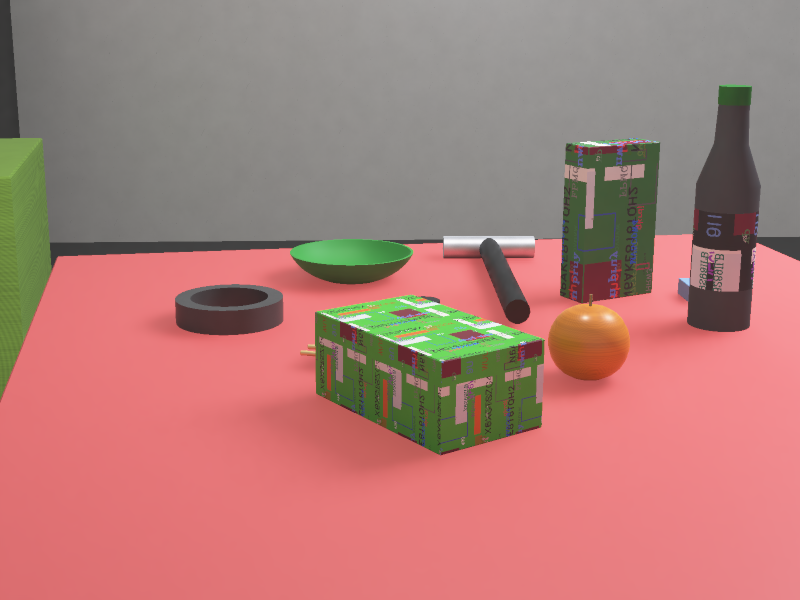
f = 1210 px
The camera is separated from the box @ <430, 371> by 0.843 m.
Weighing the spot at <160, 121> against the bowl @ <351, 256> for camera distance, the nearer is the bowl @ <351, 256>.
The distance from the camera to the spot at <506, 154> is 4.602 m.
In the real scene, the spot at <598, 358> and the box @ <430, 371> are separated by 0.197 m, point to point.
Of the two, the hammer @ <497, 266> and the bottle @ <725, 222>, the farther is the hammer.
From the viewpoint of this photo, the spot at <474, 396> is 0.855 m away.
The 3D distance between the spot at <306, 360> and the bowl @ <351, 256> comes to 0.368 m.
